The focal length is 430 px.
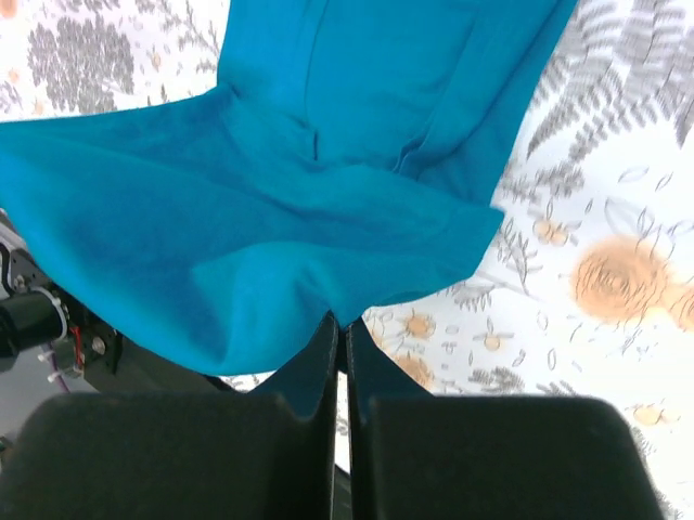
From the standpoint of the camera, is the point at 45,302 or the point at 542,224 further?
the point at 45,302

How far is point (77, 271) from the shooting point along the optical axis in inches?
6.67

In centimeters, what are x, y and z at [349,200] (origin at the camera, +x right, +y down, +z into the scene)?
(0.1, -3.8, 25.4)

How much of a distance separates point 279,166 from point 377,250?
0.310ft

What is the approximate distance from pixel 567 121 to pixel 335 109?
13.1cm

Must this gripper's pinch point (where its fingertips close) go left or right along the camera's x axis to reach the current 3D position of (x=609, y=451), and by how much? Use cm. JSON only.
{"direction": "right", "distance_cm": 2.1}

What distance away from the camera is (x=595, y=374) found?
0.241m

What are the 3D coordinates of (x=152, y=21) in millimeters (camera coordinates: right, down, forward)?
(-152, -190, 329)

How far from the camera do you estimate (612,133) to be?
21.0cm

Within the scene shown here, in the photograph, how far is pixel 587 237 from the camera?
0.743ft

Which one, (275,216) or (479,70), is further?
(275,216)

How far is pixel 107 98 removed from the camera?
37.4cm

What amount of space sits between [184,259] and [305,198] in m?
0.092

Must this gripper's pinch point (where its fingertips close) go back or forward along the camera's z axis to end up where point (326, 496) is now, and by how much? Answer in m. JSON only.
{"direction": "back", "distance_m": 0.084}

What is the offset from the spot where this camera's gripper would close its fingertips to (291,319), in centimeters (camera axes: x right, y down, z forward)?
(-1.9, 0.0, 0.4)

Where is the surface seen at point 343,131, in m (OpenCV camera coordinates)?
(-0.003, -0.082, 0.263)

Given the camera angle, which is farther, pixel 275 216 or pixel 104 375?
pixel 104 375

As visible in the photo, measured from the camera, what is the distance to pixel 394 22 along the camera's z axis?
0.780 ft

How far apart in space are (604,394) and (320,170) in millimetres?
214

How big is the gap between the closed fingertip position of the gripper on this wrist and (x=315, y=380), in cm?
6.3

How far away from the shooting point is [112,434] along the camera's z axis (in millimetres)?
32

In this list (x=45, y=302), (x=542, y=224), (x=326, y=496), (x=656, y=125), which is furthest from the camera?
(x=45, y=302)

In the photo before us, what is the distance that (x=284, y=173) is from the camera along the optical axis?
27.5cm

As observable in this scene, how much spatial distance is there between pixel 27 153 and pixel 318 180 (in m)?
0.146

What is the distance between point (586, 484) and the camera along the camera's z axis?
0.097 feet

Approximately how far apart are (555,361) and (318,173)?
0.183m

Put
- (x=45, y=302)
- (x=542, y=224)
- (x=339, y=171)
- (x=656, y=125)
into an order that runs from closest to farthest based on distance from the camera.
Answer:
(x=656, y=125) → (x=542, y=224) → (x=339, y=171) → (x=45, y=302)
